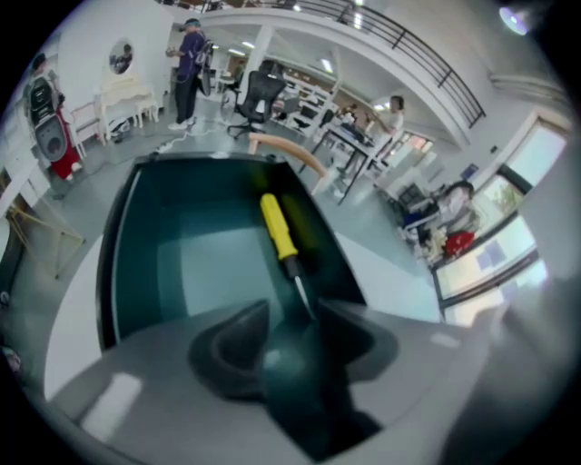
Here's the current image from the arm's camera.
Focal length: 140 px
whats closer to the camera the spot at pixel column 418, row 260 or the spot at pixel column 270, row 123
Answer in a sentence.
The spot at pixel column 418, row 260 is closer to the camera.
Okay, the spot at pixel column 297, row 153 versus the spot at pixel column 365, row 284: which one's closer to the camera? Answer in a sentence.
The spot at pixel column 365, row 284 is closest.
Say the depth of the spot at pixel column 305, row 124. Tell me briefly.
Estimated at 3.18 meters.
Distance from camera to the spot at pixel column 391, row 163 minus distance to the spot at pixel column 360, row 185: what is it? Answer in a sentence.
The gap is 1.49 meters.
